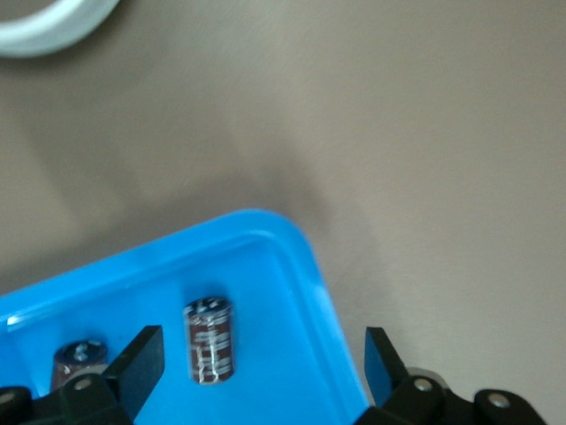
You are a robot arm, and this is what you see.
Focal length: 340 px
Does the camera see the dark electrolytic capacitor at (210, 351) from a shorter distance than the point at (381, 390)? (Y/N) N
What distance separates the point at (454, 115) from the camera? 212 millimetres
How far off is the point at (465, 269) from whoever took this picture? 226 millimetres
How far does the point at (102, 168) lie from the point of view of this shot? 218 millimetres
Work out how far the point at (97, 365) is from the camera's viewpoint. 211 millimetres
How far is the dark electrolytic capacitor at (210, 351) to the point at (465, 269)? 172 millimetres
